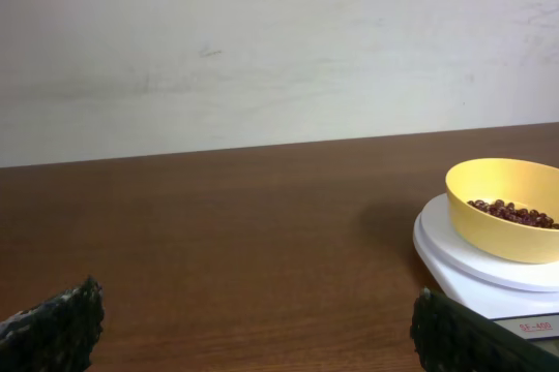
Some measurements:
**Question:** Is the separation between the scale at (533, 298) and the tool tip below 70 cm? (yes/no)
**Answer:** yes

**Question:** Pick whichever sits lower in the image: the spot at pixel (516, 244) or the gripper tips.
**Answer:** the gripper tips

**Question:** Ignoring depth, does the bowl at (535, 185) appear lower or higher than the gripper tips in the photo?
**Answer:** higher

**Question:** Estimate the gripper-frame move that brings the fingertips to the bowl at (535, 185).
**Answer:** right 26.7 cm, down 7.0 cm, forward 22.3 cm

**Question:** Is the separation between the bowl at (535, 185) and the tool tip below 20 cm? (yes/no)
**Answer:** no

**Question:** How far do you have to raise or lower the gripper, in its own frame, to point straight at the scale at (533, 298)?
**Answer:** down 12.5 cm

